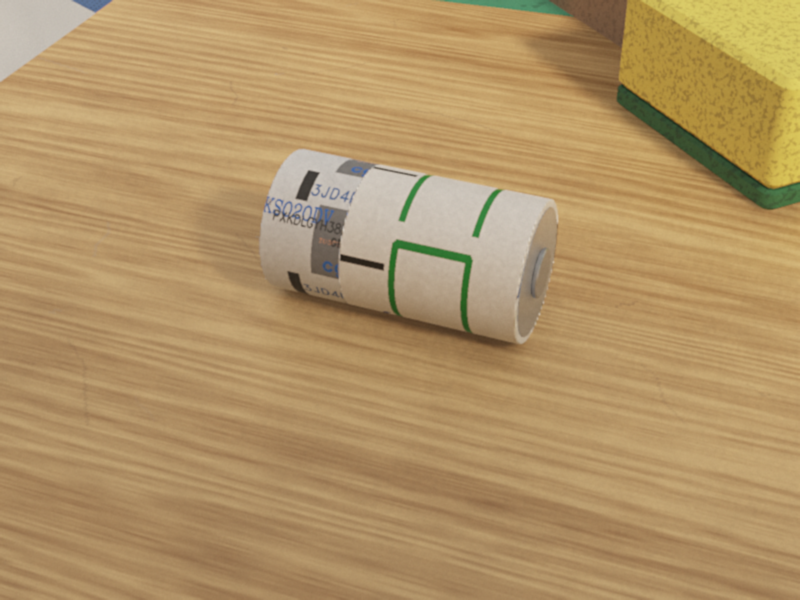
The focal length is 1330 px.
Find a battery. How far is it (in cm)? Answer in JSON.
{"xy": [409, 244], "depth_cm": 28.7}
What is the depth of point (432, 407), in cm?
28.3
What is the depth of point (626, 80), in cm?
39.0
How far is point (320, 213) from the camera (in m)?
0.294
